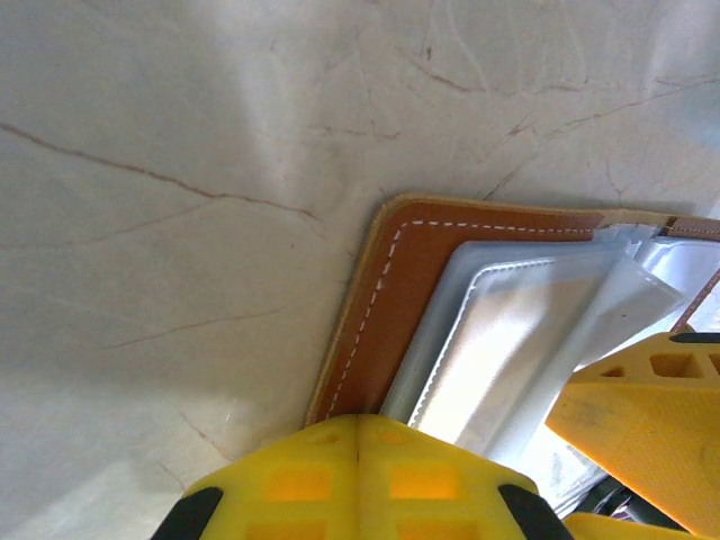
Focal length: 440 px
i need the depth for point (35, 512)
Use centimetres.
Approx. 6.5 cm.
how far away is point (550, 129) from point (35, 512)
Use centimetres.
Approx. 10.4 cm.
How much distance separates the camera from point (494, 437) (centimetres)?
Approx. 11.9 cm.
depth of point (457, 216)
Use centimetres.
Approx. 7.1 cm.
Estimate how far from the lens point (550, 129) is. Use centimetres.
Approx. 7.9 cm.
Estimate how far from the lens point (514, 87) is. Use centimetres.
Approx. 6.9 cm.
